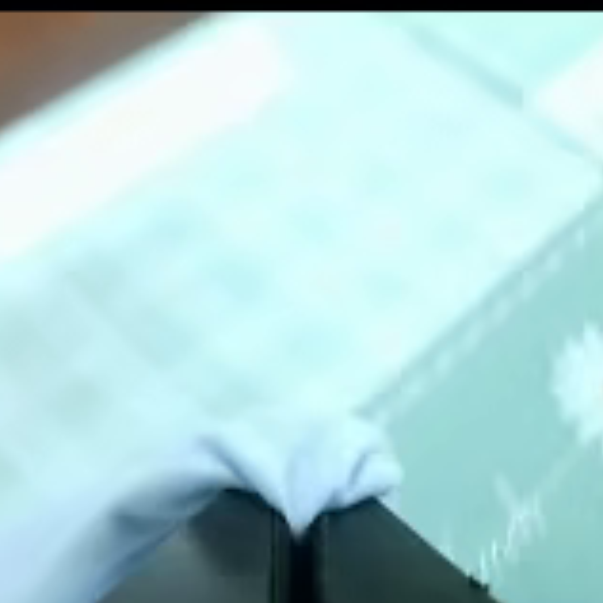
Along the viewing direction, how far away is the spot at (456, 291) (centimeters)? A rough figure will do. 71 cm
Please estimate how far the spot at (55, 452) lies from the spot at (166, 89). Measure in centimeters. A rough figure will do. 36 cm
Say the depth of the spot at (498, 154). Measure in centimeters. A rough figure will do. 81 cm
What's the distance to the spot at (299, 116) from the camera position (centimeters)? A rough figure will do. 81 cm
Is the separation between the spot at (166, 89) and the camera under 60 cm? nope
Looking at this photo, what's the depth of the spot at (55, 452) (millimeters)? 609 mm
